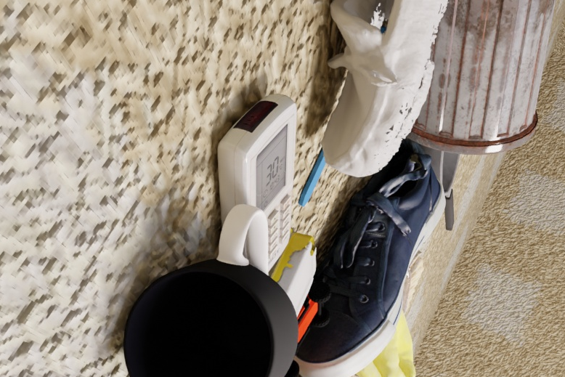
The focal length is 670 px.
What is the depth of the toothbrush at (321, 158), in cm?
55.7
